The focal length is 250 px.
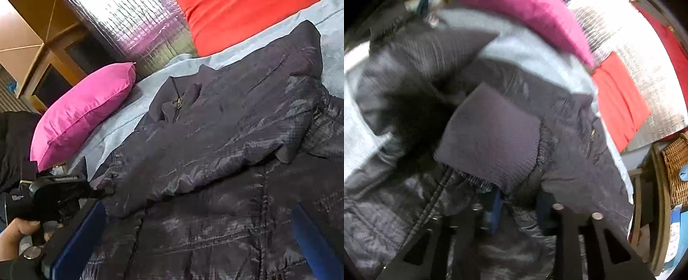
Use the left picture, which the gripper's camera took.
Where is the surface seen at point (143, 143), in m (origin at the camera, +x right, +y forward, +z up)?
(-0.048, 0.425, -0.007)

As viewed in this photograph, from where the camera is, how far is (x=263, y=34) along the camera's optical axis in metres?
0.473

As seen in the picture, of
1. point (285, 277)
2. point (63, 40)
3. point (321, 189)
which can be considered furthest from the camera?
point (63, 40)

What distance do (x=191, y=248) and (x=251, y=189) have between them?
0.068 metres

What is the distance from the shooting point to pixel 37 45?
2.827ft

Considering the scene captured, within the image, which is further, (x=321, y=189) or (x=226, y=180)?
(x=226, y=180)

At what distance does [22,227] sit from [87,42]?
948 millimetres

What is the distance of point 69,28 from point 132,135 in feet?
2.382

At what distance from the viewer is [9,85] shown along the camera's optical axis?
11.186 ft

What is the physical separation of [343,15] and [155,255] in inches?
17.13

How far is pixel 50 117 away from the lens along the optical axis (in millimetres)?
620

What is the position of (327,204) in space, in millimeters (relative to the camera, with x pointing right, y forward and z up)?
(93, 126, -41)

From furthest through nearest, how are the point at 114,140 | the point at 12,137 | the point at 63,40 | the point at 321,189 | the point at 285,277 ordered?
1. the point at 63,40
2. the point at 12,137
3. the point at 114,140
4. the point at 321,189
5. the point at 285,277

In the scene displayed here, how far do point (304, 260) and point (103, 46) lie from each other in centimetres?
110.7

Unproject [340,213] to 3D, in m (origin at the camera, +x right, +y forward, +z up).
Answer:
(0.096, 0.115, -0.044)

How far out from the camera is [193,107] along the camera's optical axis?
37.2cm

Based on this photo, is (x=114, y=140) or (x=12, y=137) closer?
(x=114, y=140)

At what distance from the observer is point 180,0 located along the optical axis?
74.7 centimetres

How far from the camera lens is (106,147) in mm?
630

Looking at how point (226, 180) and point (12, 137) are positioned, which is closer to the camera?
point (226, 180)

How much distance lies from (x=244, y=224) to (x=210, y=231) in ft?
0.104

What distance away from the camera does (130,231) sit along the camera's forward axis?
0.905 feet

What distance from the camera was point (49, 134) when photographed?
606mm
